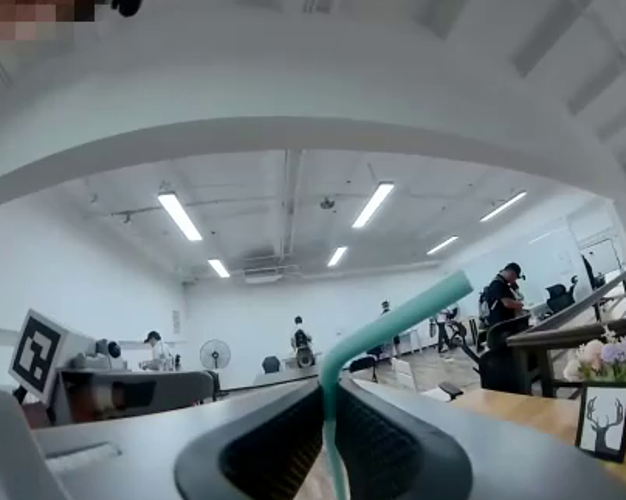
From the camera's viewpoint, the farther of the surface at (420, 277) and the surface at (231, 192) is the surface at (420, 277).
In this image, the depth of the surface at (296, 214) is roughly 4.59 meters.
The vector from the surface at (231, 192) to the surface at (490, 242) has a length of 6.19 meters.
